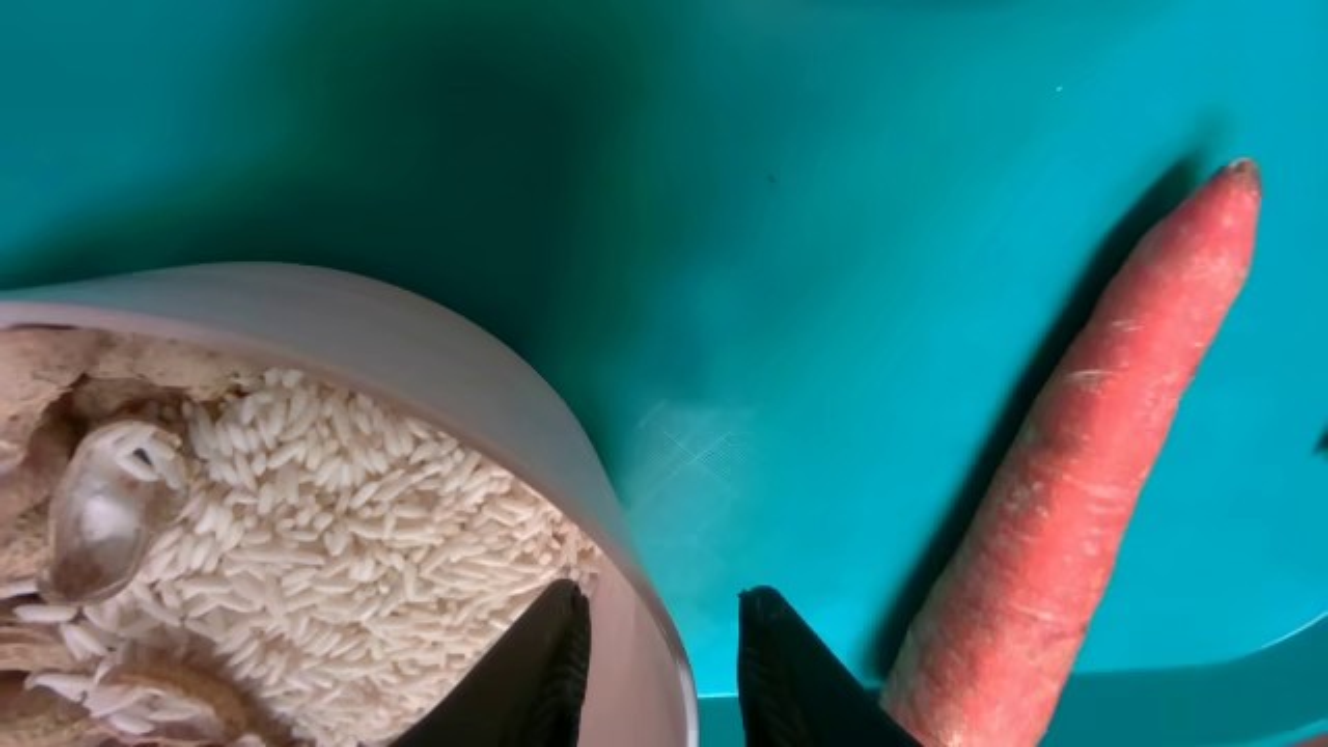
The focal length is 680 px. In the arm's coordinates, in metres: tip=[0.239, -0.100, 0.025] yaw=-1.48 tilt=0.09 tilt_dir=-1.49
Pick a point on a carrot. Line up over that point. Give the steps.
Carrot: at (999, 629)
Spot straight below the gripper: (644, 479)
Error right in the picture ≈ 0.062 m
Error up in the picture ≈ -0.021 m
Picture right, in the arm's axes = (cos(yaw), sin(yaw)) = (cos(-1.48), sin(-1.48)) = (0.091, -0.996)
Picture up, in the arm's axes = (-sin(yaw), cos(yaw)) = (0.996, 0.091)
Move = error right × picture right + error up × picture up = 0.062 × (0.091, -0.996) + (-0.021) × (0.996, 0.091) = (-0.015, -0.064) m
Target = tip + move = (0.239, -0.100) + (-0.015, -0.064) = (0.224, -0.164) m
Length of the move = √((-0.015)² + (-0.064)²) = 0.066 m
Lined up to begin with (within 0.02 m)? 0.066 ≥ 0.02, so no
